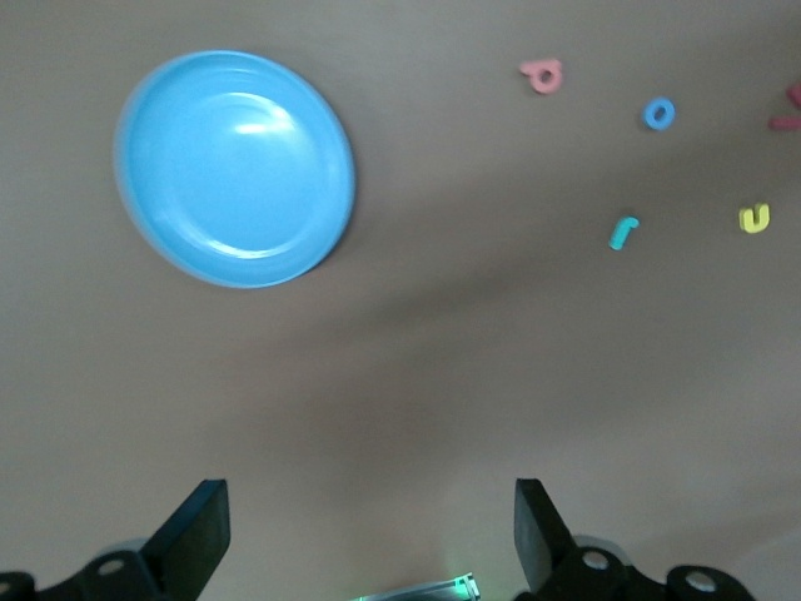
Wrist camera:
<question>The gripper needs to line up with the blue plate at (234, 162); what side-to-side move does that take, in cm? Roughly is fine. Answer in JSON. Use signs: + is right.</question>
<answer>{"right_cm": -14}</answer>
